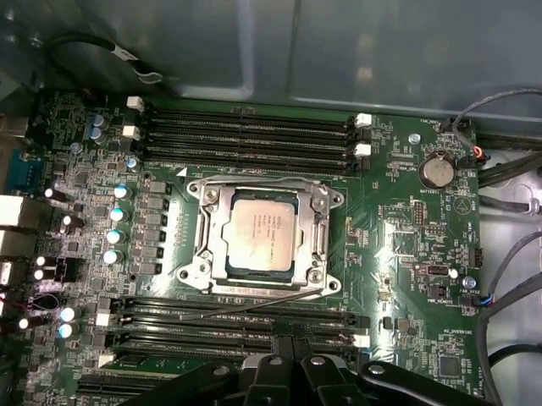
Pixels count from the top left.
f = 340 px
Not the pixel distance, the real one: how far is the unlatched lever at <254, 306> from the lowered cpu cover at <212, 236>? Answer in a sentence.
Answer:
As the crow flies, the unlatched lever at <254, 306> to the lowered cpu cover at <212, 236> is 51 mm.
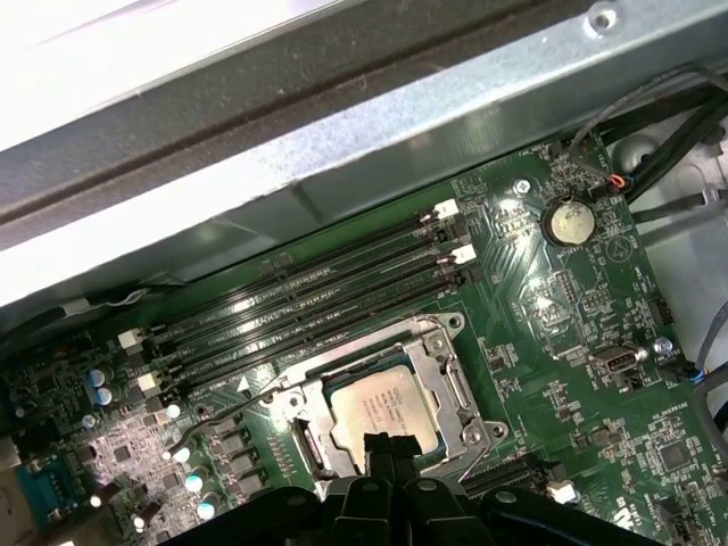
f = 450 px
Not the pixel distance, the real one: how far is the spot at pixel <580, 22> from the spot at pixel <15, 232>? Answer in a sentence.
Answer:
As the crow flies, the spot at pixel <580, 22> to the spot at pixel <15, 232> is 82 mm.
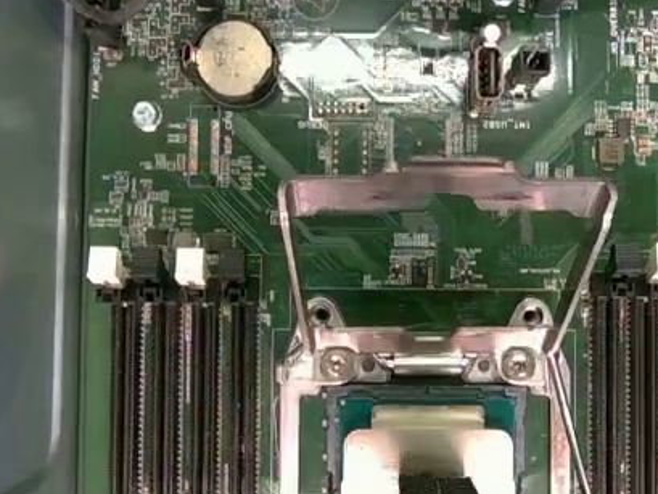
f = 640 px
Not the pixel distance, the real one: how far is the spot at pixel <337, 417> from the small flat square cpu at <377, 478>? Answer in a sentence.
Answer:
As the crow flies, the spot at pixel <337, 417> to the small flat square cpu at <377, 478> is 18 mm.
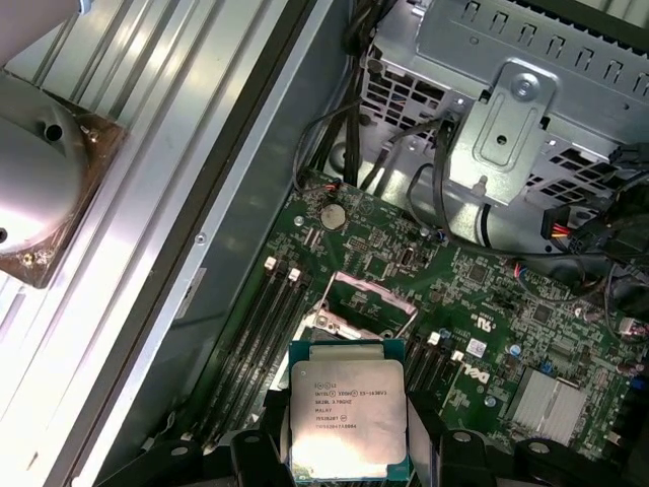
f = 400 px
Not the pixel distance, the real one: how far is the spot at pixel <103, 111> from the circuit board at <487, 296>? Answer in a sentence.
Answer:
As the crow flies, the spot at pixel <103, 111> to the circuit board at <487, 296> is 365 mm.
